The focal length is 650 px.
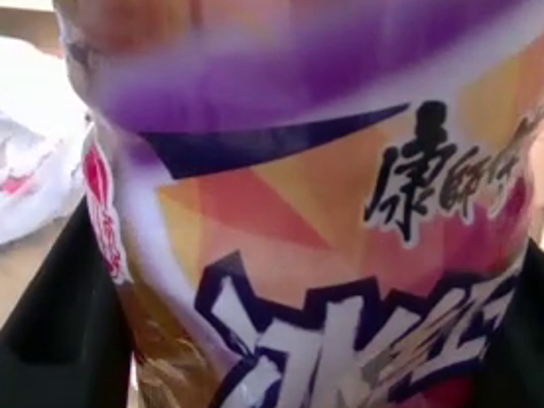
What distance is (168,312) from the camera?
0.079 m

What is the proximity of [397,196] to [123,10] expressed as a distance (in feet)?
0.109

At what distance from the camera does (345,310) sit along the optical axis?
7.3 centimetres

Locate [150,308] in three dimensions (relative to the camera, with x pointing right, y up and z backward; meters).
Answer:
(-0.015, -0.013, -0.081)

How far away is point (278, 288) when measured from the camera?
0.071 m

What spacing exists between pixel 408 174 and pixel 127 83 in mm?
30

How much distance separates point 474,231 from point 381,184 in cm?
1.4

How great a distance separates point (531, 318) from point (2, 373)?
0.069 metres

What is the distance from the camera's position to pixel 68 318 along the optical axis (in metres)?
0.088

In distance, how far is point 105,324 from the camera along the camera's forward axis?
86mm

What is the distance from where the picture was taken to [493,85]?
0.213 ft

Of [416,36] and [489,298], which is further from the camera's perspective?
[489,298]

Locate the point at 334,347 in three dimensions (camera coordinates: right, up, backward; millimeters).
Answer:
(7, -17, -75)

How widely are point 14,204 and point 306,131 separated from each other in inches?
18.97

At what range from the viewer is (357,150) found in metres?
0.064

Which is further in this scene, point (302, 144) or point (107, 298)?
point (107, 298)

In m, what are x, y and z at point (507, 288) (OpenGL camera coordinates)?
(0.030, -0.011, -0.083)

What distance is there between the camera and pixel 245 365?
7.7 cm

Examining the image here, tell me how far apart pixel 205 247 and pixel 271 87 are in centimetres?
2.0

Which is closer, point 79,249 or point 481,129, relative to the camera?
point 481,129

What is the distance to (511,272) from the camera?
82 mm
